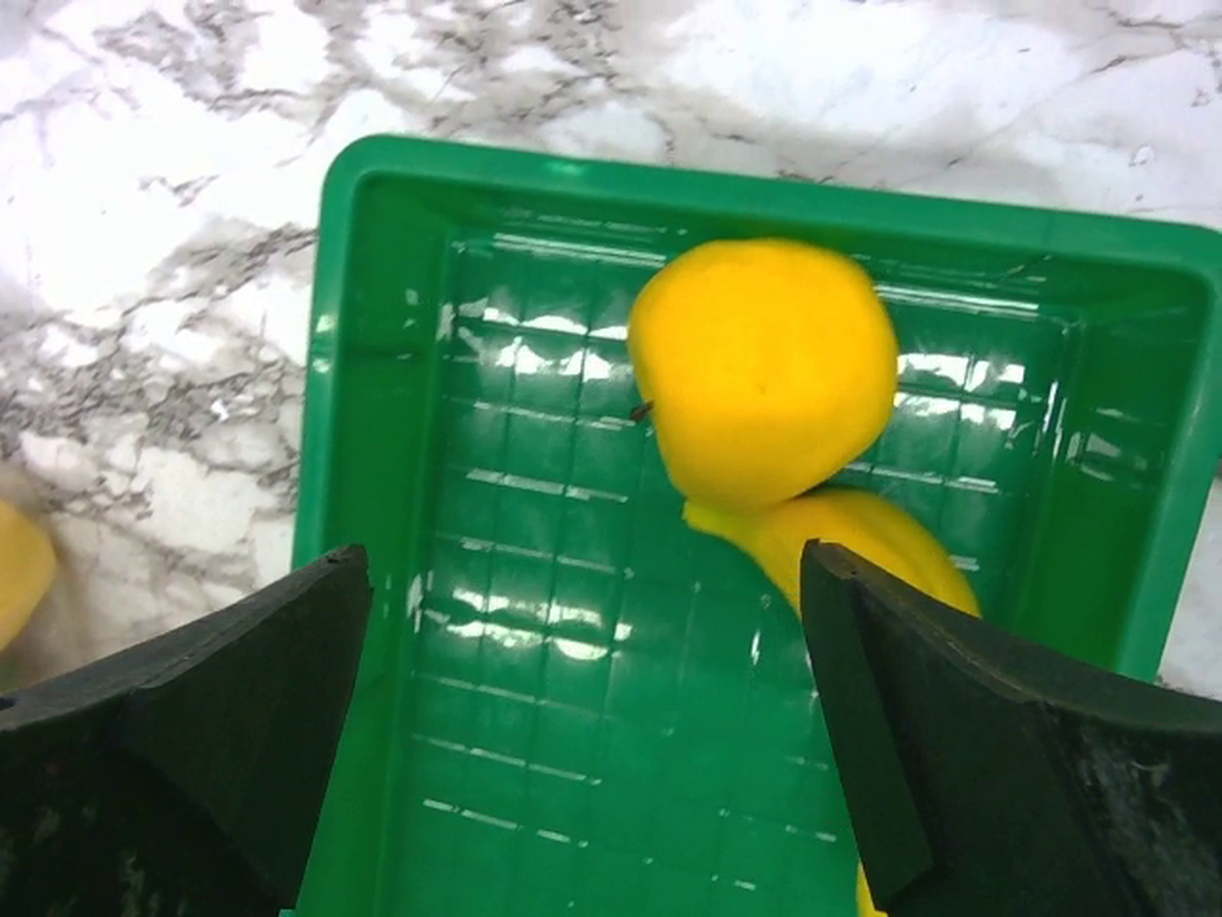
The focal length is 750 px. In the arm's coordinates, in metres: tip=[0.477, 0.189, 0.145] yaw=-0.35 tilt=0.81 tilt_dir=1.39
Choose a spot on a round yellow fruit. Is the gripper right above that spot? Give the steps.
Round yellow fruit: at (760, 342)
Spot straight below the gripper: (664, 491)
Gap right in the picture ≈ 0.034 m
Gap up in the picture ≈ 0.046 m
Picture right, in the arm's axes = (cos(yaw), sin(yaw)) = (cos(-0.35), sin(-0.35)) = (0.939, -0.343)
Picture up, in the arm's axes = (-sin(yaw), cos(yaw)) = (0.343, 0.939)
Move = gap right · picture right + gap up · picture up = 0.034 · (0.939, -0.343) + 0.046 · (0.343, 0.939) = (0.048, 0.032) m
Goal = tip + move = (0.477, 0.189) + (0.048, 0.032) = (0.525, 0.221) m
Distance to move = √(0.048² + 0.032²) = 0.058 m
Lined up (within 0.02 m)? 0.058 ≥ 0.02, so no
